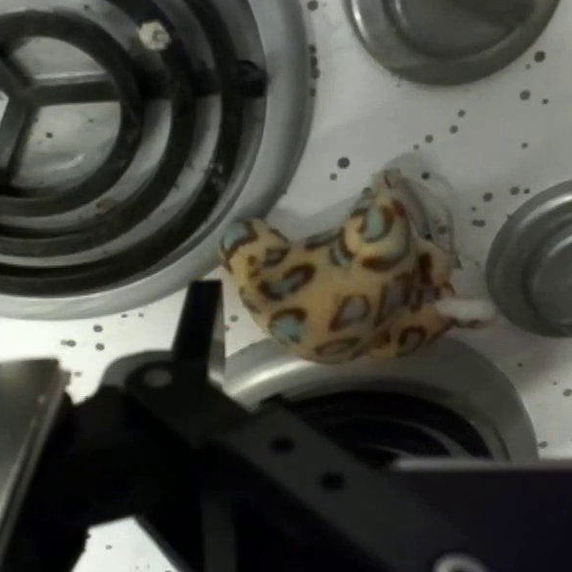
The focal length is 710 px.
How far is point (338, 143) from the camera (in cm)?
18.0
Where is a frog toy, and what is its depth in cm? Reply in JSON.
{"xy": [348, 291], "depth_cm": 15.6}
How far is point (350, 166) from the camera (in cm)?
18.4
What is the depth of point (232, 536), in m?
0.092
